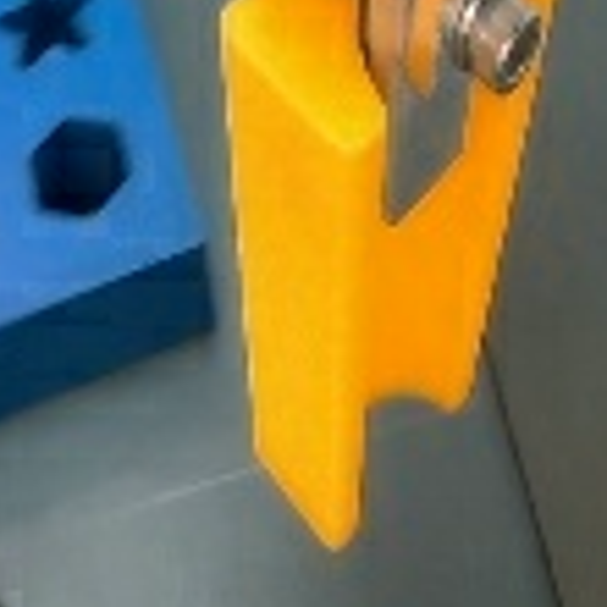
Q1. Next: point column 322, row 162 or point column 549, row 499, which is closer to the camera? Answer in a sentence.
A1. Comparing how far point column 322, row 162 and point column 549, row 499 are from the camera, the nearer is point column 322, row 162.

Q2. Range to point column 107, row 57? Answer in a sentence.
A2. From the lens, point column 107, row 57 is about 38.4 cm away.

Q3. Guess how far point column 113, row 273 is from the lens. Answer in a sentence.
A3. Point column 113, row 273 lies at roughly 33.8 cm from the camera.

